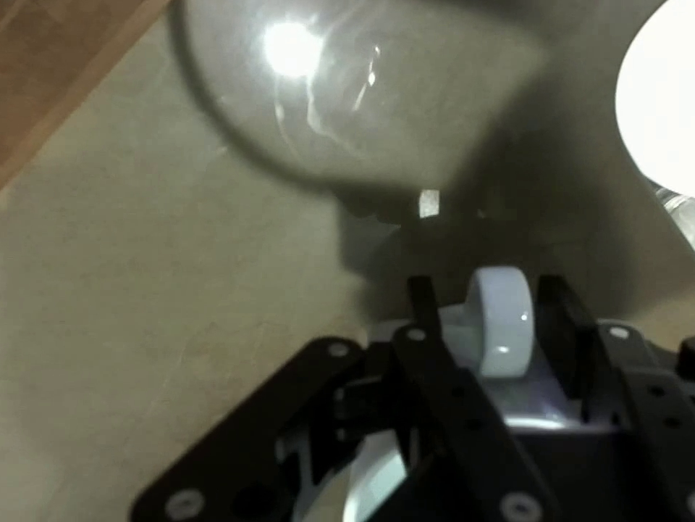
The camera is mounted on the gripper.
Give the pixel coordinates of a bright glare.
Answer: x=293, y=49
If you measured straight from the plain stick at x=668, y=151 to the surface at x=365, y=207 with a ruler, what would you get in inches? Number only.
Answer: plain stick not visible
